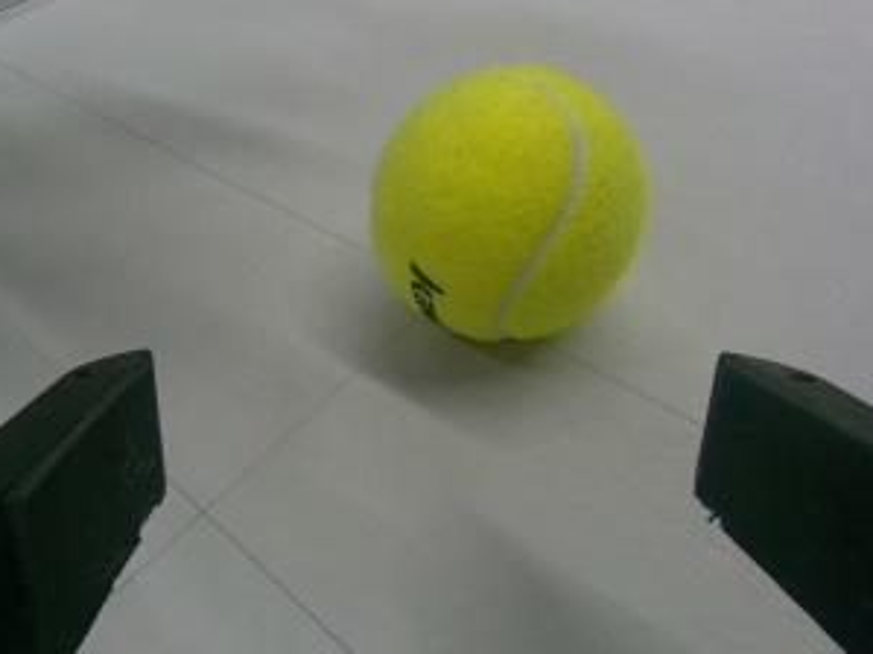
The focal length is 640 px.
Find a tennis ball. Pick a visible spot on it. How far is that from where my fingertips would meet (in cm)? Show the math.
Where the fingertips would meet: pixel (419, 386), depth ≈ 11.2 cm
Tennis ball: pixel (509, 179), depth ≈ 13.1 cm
Forward = object depth - fingertip depth = 13.1 - 11.2 = 1.9 cm
Right of the fingertips ≈ 2.0 cm
Down from the fingertips ≈ -4.2 cm
Straight-line distance = sqrt(forward^2 + right^2 + down^2) = sqrt(1.9^2 + 2.0^2 + (-4.2)^2) = 5.0 cm
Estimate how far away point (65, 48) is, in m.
0.336
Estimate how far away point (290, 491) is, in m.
0.153
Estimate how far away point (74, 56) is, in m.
0.328
